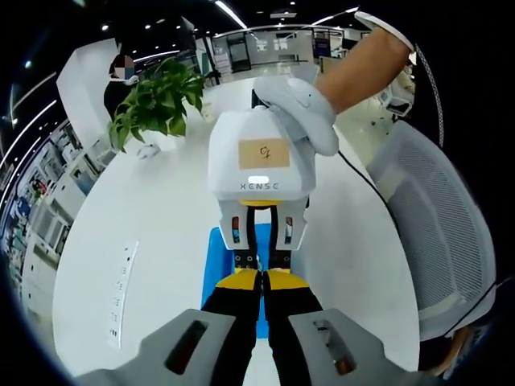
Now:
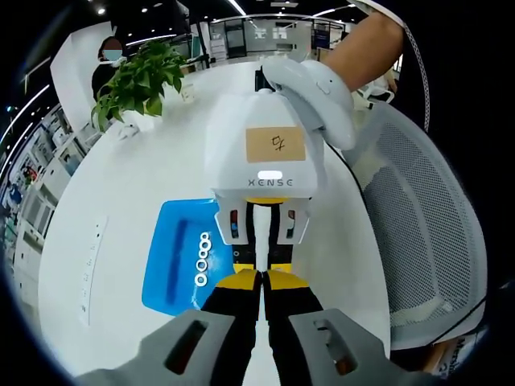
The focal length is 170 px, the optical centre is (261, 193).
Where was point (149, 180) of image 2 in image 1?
[182, 202]
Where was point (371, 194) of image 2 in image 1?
[395, 205]
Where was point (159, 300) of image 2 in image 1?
hidden
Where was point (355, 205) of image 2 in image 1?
[382, 217]
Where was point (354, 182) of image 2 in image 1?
[376, 195]
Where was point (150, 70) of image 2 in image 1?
[171, 90]
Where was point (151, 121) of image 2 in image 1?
[173, 140]
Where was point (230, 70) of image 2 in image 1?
[238, 87]
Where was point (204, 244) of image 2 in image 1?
hidden
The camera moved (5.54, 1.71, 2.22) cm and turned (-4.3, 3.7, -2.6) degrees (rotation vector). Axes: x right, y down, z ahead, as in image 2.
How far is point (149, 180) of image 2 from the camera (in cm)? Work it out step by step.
Match in image 1: (182, 202)
Lens distortion: too large to triangulate
Estimated depth ~ 35.2 cm
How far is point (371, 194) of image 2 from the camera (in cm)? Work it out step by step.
Match in image 1: (395, 205)
Lens distortion: too large to triangulate
Estimated depth ~ 32.1 cm
